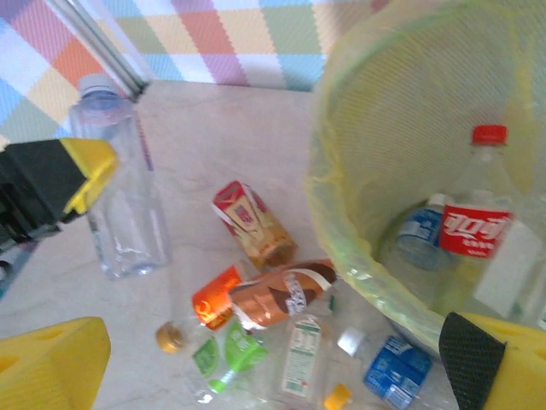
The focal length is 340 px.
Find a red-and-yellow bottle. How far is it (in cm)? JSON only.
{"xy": [252, 223], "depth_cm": 46.3}
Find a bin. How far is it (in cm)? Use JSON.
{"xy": [341, 248], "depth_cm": 18.3}
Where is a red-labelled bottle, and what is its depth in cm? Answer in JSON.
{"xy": [473, 231], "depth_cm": 31.6}
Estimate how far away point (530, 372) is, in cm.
6.3
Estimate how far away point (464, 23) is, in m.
0.249
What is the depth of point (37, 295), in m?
0.616
